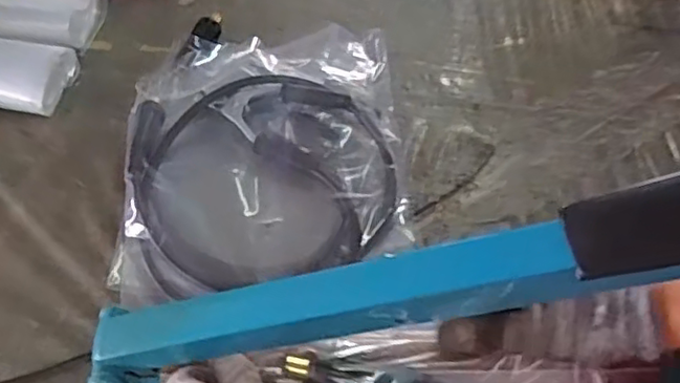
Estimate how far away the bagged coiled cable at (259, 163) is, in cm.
61.7
